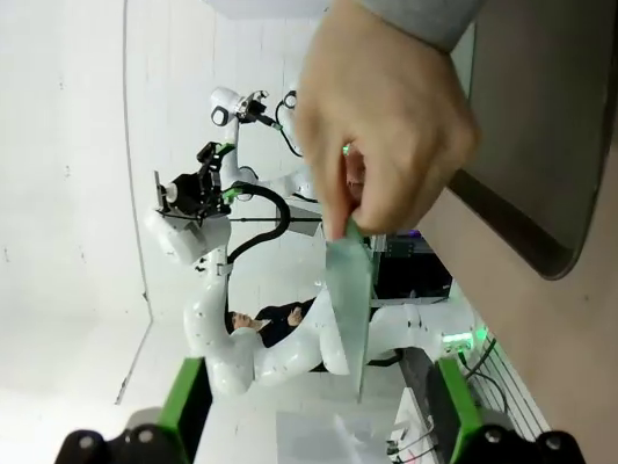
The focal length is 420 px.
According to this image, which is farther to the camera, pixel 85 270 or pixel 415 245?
pixel 85 270

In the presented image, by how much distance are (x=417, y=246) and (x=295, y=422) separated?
1.128 m

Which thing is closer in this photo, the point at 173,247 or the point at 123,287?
the point at 173,247

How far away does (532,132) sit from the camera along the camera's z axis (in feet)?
1.007

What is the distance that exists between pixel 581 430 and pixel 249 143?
2.960 metres

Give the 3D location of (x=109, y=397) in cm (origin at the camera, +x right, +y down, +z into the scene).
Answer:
(-156.6, 127.7, 281.3)

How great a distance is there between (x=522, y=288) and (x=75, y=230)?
3.544 meters

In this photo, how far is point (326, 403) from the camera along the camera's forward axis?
3.070 m

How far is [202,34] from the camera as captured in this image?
8.872 feet

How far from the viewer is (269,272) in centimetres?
352.4

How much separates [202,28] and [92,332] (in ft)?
9.152

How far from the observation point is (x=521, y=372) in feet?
1.799

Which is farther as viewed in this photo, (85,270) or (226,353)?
(85,270)

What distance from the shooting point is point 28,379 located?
2773 millimetres

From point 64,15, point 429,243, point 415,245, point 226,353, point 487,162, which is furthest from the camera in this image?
point 64,15

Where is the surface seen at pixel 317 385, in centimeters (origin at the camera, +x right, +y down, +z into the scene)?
(6.5, 125.0, 322.7)

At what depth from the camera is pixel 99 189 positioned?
3.100 metres

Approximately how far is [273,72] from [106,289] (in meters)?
2.395

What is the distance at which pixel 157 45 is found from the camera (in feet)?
8.883

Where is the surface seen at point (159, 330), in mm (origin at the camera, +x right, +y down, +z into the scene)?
(-1383, 895, 3593)

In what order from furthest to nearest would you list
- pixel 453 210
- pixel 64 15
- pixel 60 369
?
pixel 60 369 > pixel 64 15 > pixel 453 210

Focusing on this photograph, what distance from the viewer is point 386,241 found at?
201.8 cm

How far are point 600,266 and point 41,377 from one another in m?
3.732
